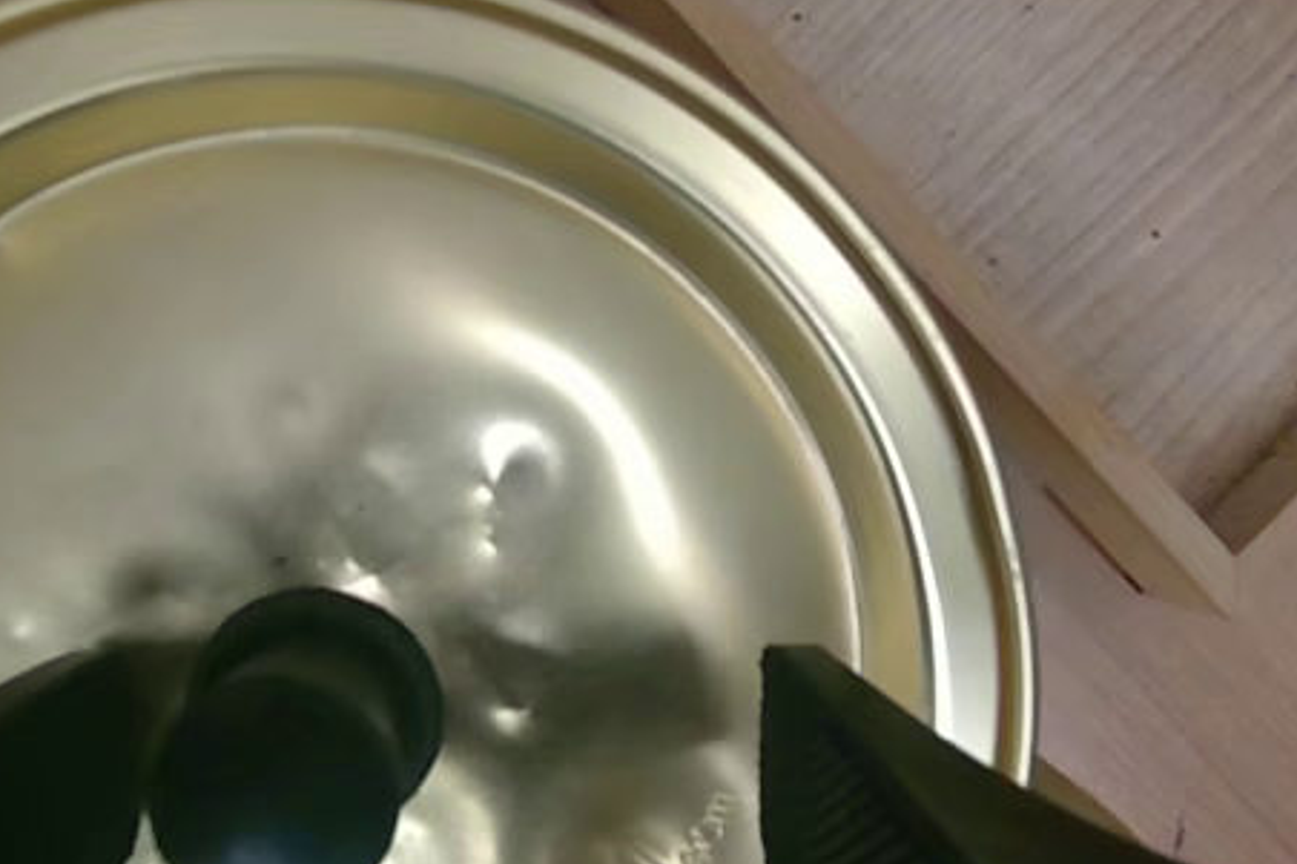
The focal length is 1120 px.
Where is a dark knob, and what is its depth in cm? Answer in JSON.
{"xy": [296, 750], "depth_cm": 10.0}
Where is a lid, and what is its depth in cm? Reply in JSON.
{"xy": [193, 288], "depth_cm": 13.0}
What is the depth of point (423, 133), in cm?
13.1
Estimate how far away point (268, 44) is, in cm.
12.4
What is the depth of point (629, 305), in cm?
13.4
